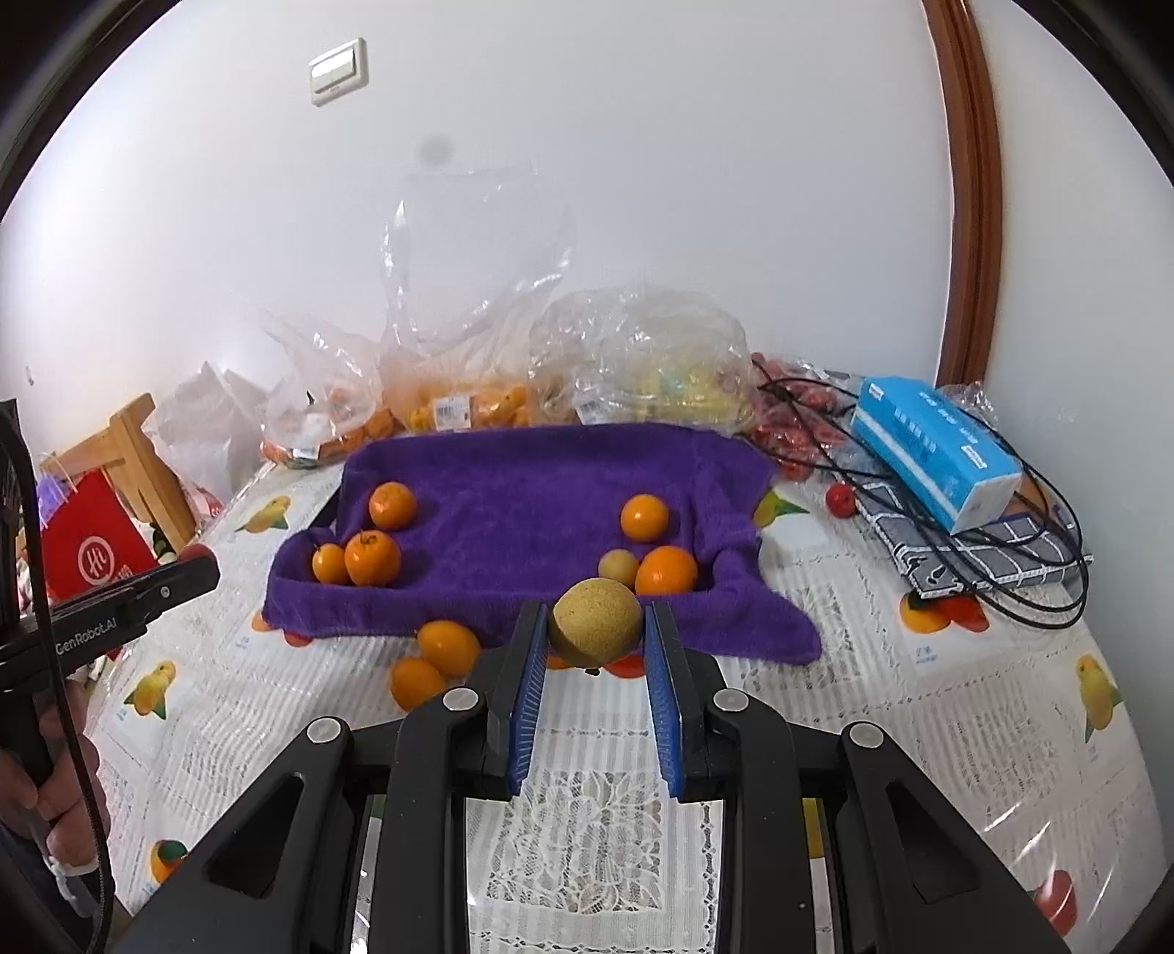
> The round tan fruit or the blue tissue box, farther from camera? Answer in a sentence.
The blue tissue box lies farther out.
